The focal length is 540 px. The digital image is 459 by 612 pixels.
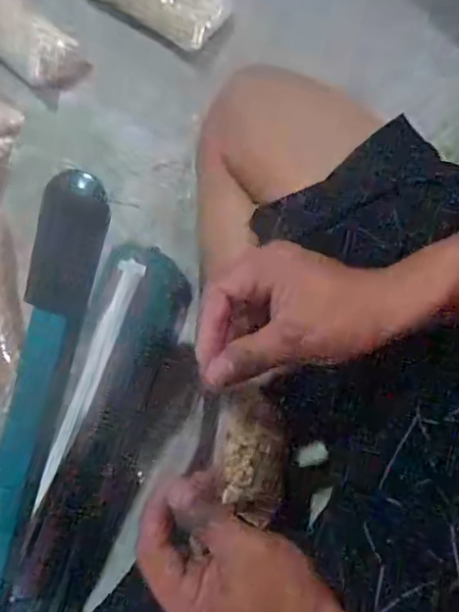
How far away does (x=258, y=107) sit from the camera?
542mm

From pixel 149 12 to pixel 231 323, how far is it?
52.4 centimetres

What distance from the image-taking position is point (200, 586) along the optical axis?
11.62 inches

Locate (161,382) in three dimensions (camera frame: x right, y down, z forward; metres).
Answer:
(-0.072, 0.082, 0.568)

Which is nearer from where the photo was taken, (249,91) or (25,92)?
(249,91)

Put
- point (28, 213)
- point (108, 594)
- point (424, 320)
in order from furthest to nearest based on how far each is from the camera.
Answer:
1. point (28, 213)
2. point (108, 594)
3. point (424, 320)

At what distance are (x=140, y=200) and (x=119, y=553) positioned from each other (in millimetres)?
388

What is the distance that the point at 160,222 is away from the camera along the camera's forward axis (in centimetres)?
63.6

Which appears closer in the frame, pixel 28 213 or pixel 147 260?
pixel 147 260

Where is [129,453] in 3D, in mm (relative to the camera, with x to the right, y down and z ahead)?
(-103, 155, 552)

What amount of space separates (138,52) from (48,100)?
128mm

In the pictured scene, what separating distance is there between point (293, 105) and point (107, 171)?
238 millimetres

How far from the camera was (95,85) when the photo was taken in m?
0.71

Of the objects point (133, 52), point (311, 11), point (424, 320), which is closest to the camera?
point (424, 320)

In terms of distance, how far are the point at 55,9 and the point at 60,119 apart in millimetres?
162

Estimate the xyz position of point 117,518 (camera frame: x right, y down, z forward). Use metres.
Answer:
(-0.113, 0.214, 0.528)

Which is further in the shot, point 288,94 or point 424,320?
point 288,94

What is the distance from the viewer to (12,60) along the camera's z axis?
68.9 centimetres

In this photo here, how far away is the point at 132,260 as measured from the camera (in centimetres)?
53.1

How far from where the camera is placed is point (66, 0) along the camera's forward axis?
2.466 ft

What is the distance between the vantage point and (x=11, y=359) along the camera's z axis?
563mm

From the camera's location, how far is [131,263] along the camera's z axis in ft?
1.74

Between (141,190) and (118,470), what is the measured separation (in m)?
0.32
